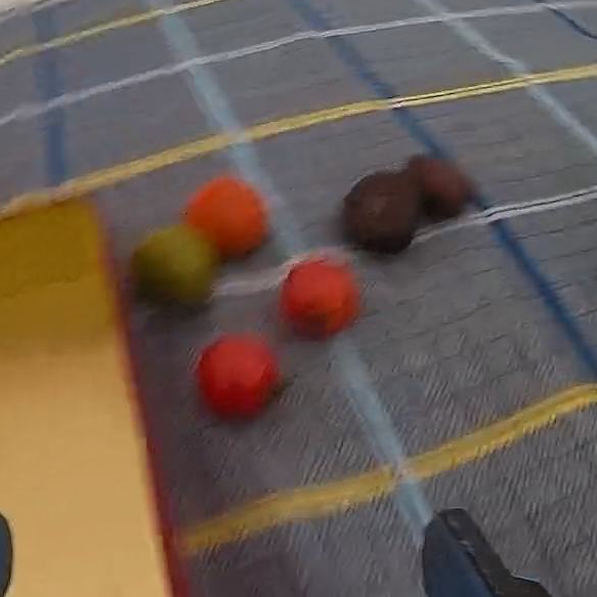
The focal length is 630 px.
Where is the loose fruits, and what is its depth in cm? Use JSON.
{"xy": [236, 374], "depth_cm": 23.2}
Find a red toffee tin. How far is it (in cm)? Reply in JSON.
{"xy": [49, 512], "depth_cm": 23.7}
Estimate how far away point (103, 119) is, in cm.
39.3
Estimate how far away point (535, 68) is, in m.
0.37
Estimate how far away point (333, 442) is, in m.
0.24
